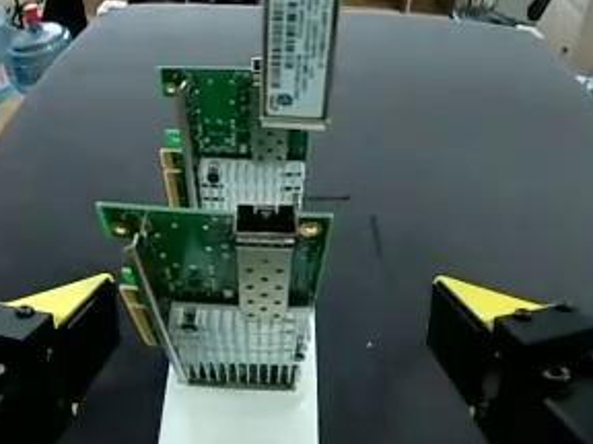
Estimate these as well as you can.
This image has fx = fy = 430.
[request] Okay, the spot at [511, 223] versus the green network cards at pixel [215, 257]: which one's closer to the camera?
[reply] the green network cards at pixel [215, 257]
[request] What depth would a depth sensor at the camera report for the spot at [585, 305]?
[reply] about 267 millimetres
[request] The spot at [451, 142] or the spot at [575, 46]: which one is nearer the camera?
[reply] the spot at [451, 142]
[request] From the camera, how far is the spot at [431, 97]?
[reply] about 431 millimetres
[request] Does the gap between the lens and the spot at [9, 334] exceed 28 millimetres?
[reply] yes
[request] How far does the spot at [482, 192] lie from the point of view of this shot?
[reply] about 341 millimetres
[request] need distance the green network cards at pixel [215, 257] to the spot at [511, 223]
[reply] about 273 millimetres
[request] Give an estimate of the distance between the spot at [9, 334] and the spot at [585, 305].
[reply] about 336 millimetres
